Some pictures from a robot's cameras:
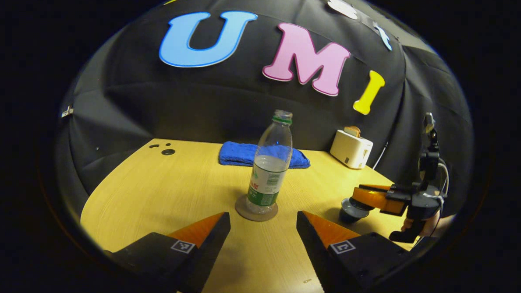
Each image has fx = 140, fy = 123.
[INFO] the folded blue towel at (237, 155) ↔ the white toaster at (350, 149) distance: 0.502 m
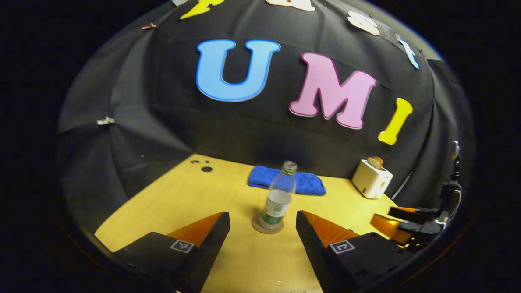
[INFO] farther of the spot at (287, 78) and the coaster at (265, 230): the spot at (287, 78)
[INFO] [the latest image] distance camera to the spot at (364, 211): 0.401 m
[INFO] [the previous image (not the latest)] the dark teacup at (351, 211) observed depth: 0.226 m
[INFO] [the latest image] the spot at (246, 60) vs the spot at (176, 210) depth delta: 0.106 m
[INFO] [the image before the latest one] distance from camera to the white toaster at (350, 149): 0.553 m
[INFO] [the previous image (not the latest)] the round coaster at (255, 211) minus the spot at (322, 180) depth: -0.181 m
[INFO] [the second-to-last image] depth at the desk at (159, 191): 0.261 m
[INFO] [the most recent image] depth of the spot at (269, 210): 0.312 m
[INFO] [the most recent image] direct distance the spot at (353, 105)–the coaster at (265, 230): 0.635 m
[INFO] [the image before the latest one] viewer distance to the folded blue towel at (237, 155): 0.459 m
